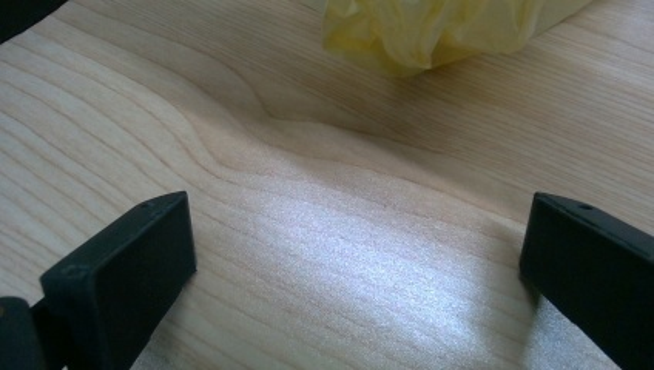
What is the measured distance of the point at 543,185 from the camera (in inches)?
4.26

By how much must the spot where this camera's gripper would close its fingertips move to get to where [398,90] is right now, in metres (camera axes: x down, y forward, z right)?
(-0.042, 0.013, 0.018)

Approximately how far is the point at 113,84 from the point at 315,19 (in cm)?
8.5

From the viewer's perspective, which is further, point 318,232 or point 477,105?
point 477,105

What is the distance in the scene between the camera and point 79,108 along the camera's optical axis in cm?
12.3

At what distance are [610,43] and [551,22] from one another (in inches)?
0.96

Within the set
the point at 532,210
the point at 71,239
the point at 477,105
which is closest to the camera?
the point at 532,210

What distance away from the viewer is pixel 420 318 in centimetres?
9.1

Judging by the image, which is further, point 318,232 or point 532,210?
point 318,232

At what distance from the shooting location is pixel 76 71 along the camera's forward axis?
131mm

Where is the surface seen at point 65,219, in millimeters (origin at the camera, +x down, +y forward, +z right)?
(11, 104, -81)

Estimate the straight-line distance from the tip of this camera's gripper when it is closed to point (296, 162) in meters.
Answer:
0.023

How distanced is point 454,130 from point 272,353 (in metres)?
0.092

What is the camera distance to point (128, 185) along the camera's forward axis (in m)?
0.109

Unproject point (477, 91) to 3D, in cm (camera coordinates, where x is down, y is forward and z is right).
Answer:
(-3.5, 12.5, 5.7)

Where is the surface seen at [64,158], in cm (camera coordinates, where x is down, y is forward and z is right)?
(-0.9, 11.4, -9.0)

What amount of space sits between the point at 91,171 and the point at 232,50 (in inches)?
2.71

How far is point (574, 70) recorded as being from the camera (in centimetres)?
13.0

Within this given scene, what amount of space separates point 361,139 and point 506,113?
0.054 metres

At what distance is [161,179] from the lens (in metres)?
0.110

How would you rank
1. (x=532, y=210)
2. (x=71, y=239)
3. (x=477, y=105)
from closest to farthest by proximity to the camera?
(x=532, y=210), (x=71, y=239), (x=477, y=105)

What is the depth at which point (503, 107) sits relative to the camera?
12.2 cm

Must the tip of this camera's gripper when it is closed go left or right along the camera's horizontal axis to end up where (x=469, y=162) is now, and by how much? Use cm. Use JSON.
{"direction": "right", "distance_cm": 3.9}

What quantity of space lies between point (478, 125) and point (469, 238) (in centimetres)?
4.3

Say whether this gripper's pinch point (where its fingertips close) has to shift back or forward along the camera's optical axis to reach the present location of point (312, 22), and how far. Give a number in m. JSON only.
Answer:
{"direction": "forward", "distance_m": 0.030}

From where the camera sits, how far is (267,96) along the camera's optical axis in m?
0.125

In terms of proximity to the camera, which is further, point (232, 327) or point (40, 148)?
point (40, 148)
